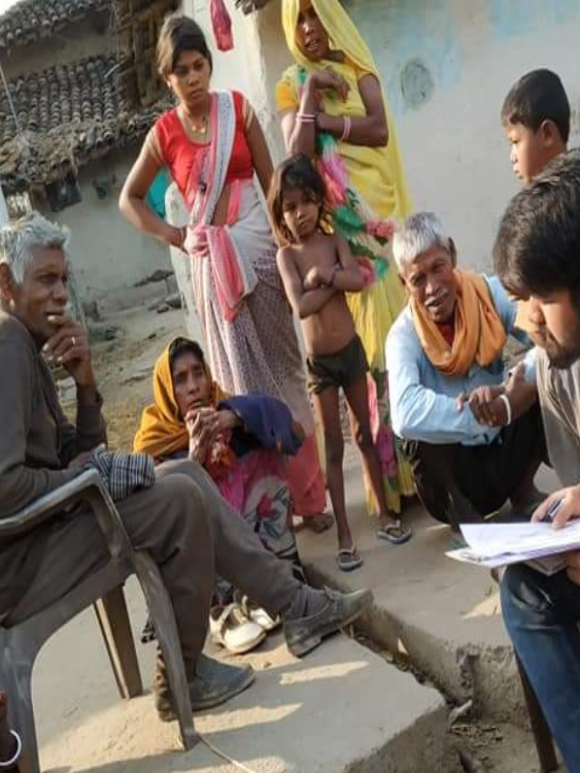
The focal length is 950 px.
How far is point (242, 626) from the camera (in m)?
3.272
